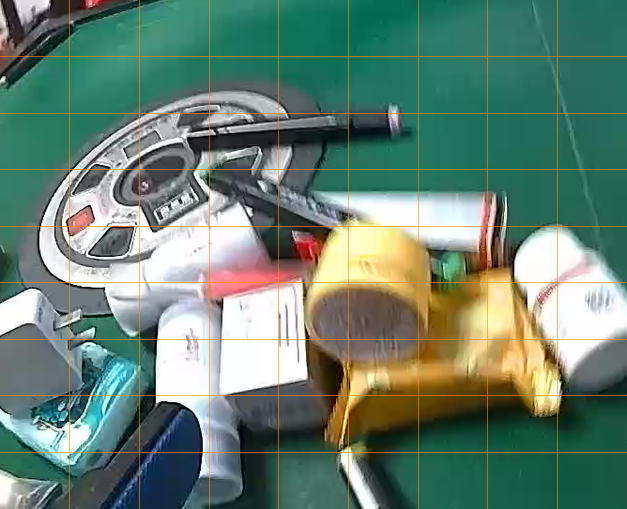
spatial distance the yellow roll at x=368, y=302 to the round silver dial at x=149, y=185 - 23.3 cm
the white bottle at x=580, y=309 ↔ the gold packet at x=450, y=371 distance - 4.9 cm
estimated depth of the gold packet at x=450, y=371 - 18.4 cm
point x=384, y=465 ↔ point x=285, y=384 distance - 4.6 cm
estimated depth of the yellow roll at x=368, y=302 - 17.6 cm
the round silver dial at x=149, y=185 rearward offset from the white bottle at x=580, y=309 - 18.5 cm
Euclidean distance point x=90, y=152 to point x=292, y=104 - 16.8 cm
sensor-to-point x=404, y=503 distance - 18.4 cm
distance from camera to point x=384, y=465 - 19.6 cm
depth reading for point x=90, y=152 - 42.7 cm
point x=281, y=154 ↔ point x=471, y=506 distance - 23.4 cm
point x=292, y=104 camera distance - 38.8 cm
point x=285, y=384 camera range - 19.4 cm
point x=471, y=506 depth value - 17.6 cm
